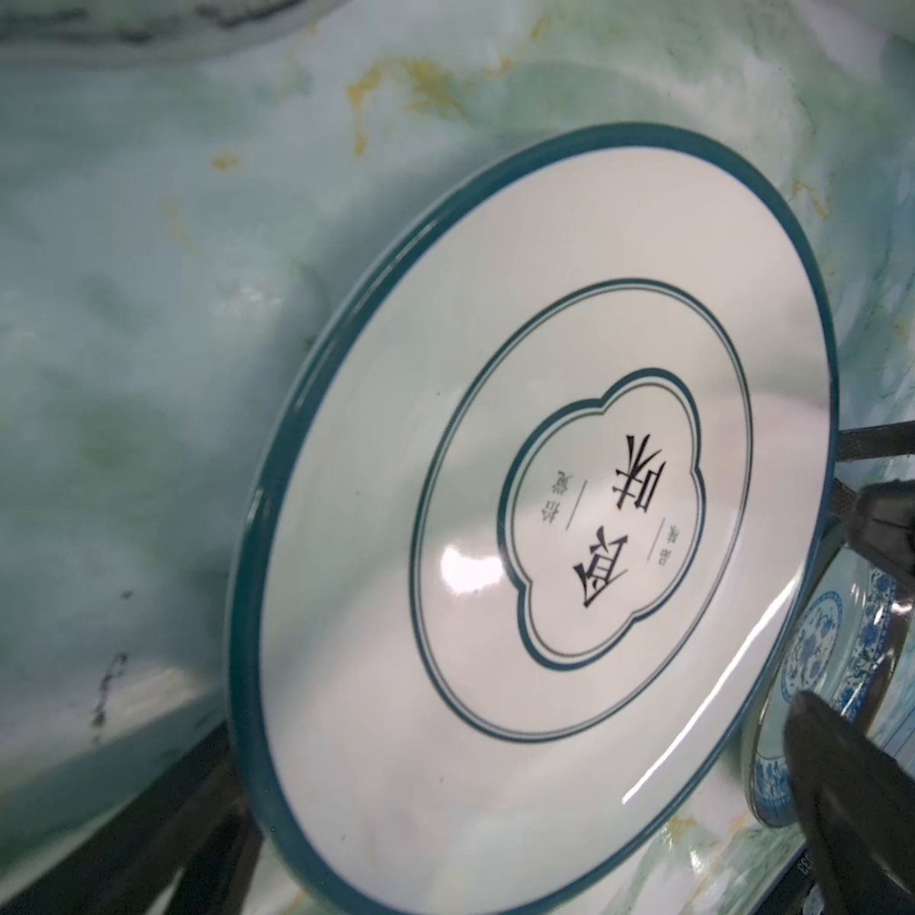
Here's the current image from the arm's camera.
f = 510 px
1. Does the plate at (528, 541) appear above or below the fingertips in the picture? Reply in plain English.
The plate at (528, 541) appears above the fingertips in the picture.
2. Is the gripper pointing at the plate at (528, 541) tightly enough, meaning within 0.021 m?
Yes
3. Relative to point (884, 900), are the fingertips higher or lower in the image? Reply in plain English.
In the image, the fingertips appear higher than point (884, 900).
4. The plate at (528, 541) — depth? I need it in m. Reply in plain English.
The estimated depth of the plate at (528, 541) from the camera is 0.122 m.
